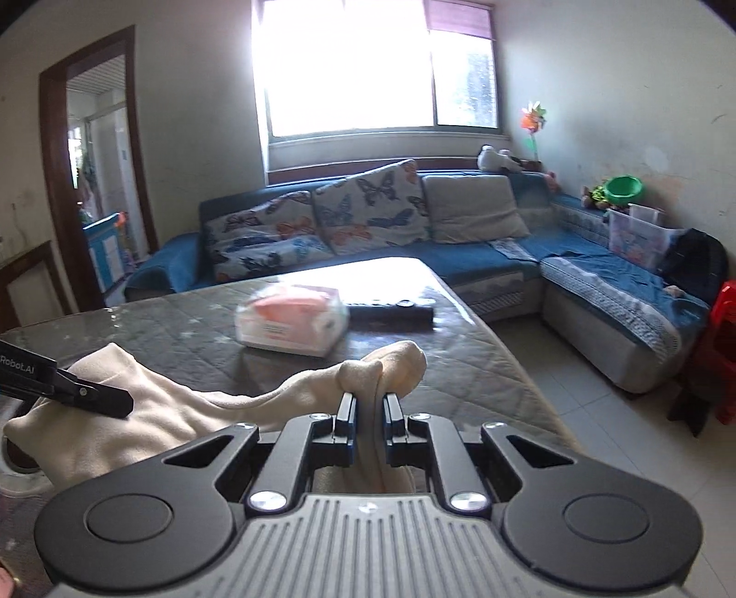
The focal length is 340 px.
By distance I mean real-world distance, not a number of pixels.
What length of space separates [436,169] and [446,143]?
0.594 meters

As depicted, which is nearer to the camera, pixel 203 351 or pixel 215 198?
pixel 203 351

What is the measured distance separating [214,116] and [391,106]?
1534 mm

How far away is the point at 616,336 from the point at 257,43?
98.81 inches

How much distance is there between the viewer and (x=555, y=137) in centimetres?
205.1

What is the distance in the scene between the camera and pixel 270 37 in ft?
6.651

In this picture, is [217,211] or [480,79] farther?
[480,79]

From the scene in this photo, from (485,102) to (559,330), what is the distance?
7.652 feet

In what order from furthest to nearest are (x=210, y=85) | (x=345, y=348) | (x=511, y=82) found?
(x=511, y=82), (x=210, y=85), (x=345, y=348)

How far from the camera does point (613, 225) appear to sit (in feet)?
4.839

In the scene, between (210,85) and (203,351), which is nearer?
(203,351)

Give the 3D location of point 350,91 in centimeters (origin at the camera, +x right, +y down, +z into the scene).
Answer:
(-14.4, -189.3, 239.4)

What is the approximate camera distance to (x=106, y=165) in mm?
2963

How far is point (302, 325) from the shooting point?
38.2cm

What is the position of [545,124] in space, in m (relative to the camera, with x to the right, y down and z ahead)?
(1.396, -1.518, 2.099)

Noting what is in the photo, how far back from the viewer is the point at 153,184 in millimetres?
1717

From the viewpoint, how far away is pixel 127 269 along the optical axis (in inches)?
119.84

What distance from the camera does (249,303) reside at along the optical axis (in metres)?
0.399

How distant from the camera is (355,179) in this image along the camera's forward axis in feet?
5.941

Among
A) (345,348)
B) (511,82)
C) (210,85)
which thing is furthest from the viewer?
(511,82)

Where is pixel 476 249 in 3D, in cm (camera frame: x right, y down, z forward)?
(57.5, -36.5, 172.8)

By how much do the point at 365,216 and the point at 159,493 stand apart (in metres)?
1.897

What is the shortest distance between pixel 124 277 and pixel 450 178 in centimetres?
330.1
